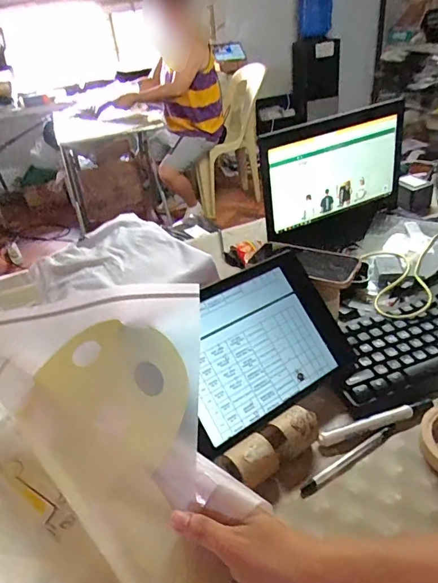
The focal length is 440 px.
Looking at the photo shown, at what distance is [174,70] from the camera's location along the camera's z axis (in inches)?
91.29

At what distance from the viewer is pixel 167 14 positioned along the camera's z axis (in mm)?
1916

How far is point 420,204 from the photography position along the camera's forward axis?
0.951 m

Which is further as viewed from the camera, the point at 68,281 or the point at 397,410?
the point at 68,281

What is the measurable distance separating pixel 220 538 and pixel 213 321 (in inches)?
8.80

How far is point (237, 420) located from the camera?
46.2 cm

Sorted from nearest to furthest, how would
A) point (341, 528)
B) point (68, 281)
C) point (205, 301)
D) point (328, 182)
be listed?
point (341, 528) < point (205, 301) < point (68, 281) < point (328, 182)

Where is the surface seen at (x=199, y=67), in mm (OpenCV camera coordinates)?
(-102, -1174, 2284)

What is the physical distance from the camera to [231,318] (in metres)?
0.501

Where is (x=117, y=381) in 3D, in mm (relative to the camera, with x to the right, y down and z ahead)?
(-99, 88, 423)

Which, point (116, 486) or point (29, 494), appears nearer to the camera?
point (116, 486)

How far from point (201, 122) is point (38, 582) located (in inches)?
104.10

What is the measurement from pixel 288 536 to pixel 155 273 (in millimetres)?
384

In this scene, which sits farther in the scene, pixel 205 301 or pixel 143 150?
pixel 143 150

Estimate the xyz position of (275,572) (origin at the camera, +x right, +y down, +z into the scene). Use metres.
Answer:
(0.041, 0.203, 0.315)

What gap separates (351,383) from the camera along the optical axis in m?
0.527

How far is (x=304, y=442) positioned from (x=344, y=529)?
0.085 m

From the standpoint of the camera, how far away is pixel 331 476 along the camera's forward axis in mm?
453

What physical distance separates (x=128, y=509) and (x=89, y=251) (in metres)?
0.425

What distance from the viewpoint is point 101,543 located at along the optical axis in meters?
0.366

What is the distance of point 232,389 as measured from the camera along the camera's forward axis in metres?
0.471

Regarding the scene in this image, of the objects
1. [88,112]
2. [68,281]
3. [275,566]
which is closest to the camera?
[275,566]

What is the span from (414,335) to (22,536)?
20.00 inches
